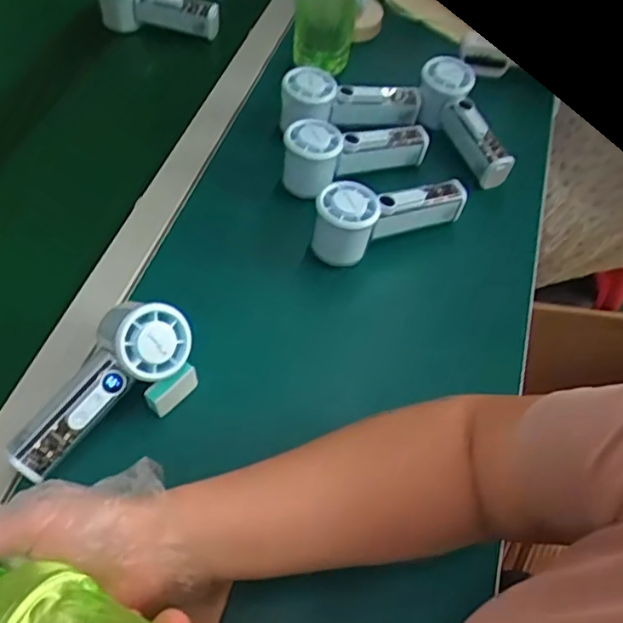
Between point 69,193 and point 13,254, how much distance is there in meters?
0.186

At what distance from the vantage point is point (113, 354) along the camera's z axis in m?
0.455

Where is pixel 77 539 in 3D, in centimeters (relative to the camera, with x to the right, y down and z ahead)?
(-12.3, 11.9, 32.8)

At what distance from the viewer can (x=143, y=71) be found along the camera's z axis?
2.965 feet

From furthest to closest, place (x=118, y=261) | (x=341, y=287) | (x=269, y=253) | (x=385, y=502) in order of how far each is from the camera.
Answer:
(x=118, y=261) → (x=269, y=253) → (x=341, y=287) → (x=385, y=502)

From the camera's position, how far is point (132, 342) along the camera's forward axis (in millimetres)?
449

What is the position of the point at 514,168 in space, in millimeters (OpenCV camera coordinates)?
(211, -148, 650)

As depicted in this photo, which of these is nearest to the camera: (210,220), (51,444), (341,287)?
(51,444)

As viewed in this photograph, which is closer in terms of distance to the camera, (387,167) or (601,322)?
(387,167)

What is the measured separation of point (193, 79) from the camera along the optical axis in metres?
0.923

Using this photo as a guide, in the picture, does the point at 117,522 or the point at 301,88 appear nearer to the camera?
the point at 117,522

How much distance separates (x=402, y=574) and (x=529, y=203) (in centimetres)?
40.4

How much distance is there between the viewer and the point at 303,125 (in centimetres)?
59.8

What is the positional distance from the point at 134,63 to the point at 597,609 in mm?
871

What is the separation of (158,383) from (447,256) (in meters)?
0.315

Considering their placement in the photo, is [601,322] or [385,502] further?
[601,322]

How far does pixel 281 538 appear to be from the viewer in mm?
377

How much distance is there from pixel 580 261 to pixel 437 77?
446mm

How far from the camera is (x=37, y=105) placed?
100.2 centimetres

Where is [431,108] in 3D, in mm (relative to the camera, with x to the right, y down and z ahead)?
(130, -221, 682)

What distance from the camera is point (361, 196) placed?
1.802ft

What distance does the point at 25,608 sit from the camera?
30.2 cm

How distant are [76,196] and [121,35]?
0.454 meters
